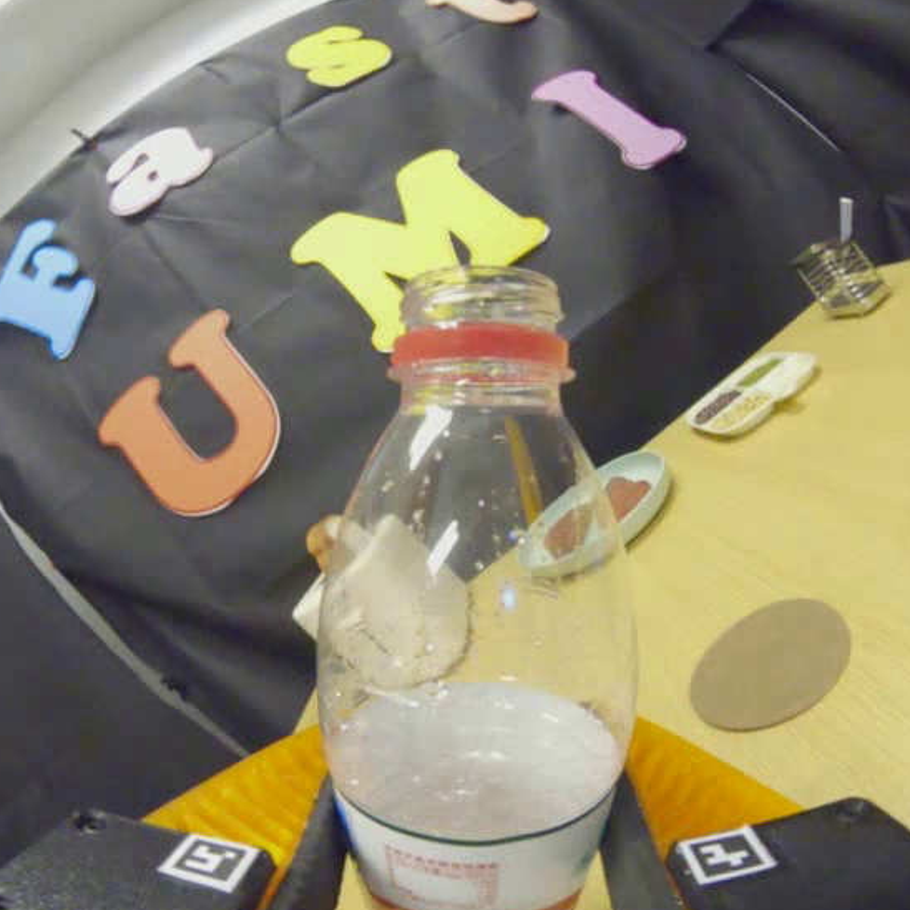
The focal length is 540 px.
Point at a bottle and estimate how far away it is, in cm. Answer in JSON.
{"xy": [477, 626], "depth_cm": 8.2}
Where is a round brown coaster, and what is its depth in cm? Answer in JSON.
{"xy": [773, 663], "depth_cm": 23.5}
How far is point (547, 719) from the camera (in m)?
0.08
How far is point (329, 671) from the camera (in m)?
0.09
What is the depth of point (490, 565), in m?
0.08
